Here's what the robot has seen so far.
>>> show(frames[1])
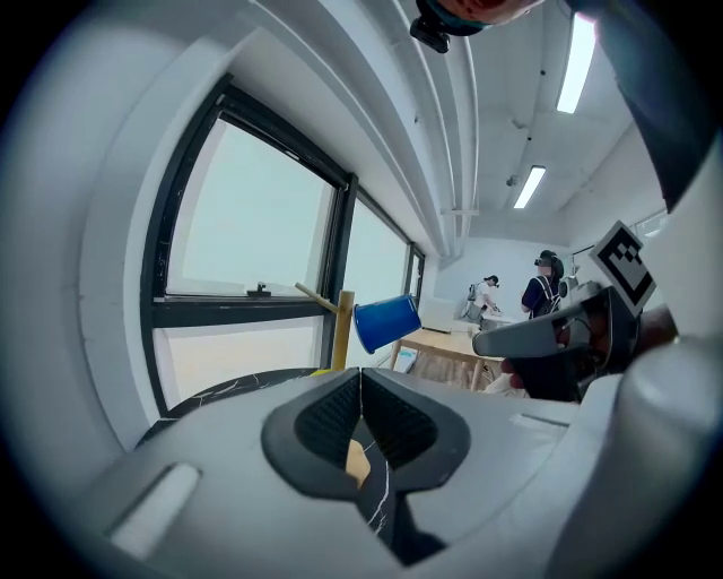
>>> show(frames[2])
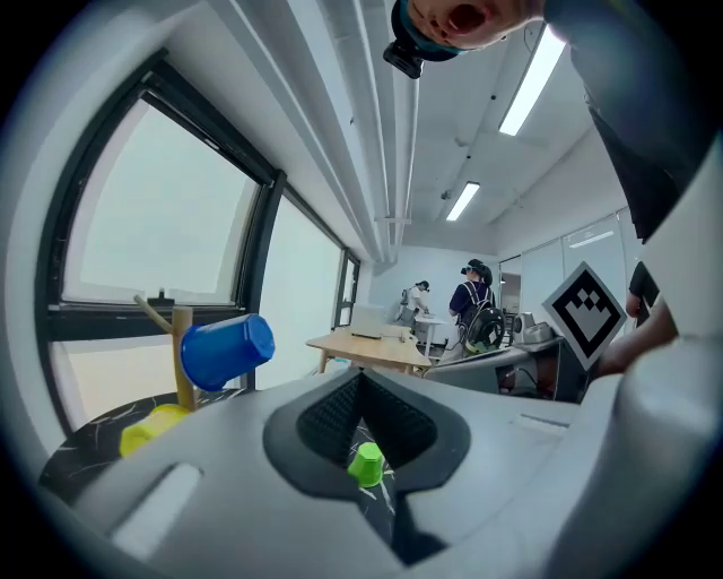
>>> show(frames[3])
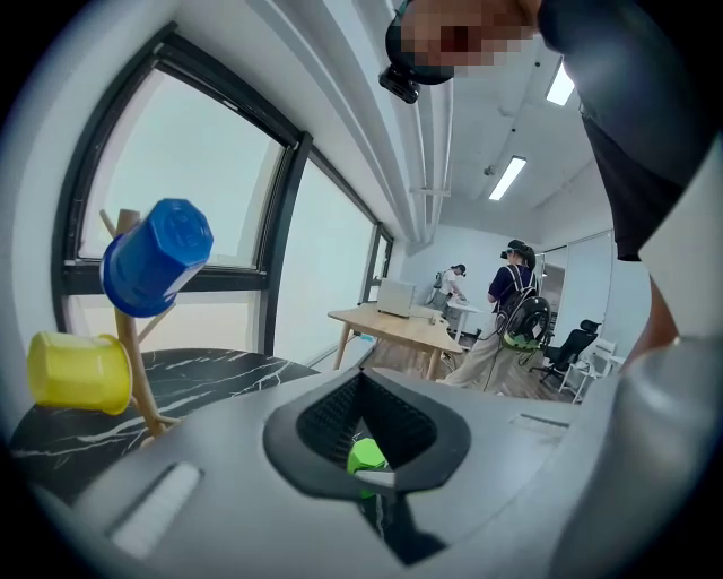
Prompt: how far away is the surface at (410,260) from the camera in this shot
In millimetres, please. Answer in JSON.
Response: {"value_mm": 4076}

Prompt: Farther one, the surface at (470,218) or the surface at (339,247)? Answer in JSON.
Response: {"value": "surface at (470,218)"}

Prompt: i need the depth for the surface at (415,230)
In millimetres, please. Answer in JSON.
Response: {"value_mm": 3094}

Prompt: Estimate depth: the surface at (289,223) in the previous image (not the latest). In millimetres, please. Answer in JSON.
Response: {"value_mm": 1233}

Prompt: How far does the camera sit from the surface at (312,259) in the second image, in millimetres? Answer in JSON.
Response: {"value_mm": 1699}

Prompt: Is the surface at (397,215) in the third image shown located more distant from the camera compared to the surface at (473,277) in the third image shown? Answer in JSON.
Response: {"value": false}

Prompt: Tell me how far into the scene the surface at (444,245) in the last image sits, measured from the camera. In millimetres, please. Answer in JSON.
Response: {"value_mm": 3788}

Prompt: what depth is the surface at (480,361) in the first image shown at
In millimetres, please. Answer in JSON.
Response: {"value_mm": 854}

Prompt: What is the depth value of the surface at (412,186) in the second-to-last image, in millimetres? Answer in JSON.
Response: {"value_mm": 3027}

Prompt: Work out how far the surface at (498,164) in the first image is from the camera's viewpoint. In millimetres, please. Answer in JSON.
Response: {"value_mm": 2016}

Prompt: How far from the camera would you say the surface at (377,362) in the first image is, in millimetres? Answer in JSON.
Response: {"value_mm": 2057}

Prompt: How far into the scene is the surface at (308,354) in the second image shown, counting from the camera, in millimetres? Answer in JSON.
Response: {"value_mm": 1802}

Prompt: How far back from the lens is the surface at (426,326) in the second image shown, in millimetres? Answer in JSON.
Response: {"value_mm": 3706}

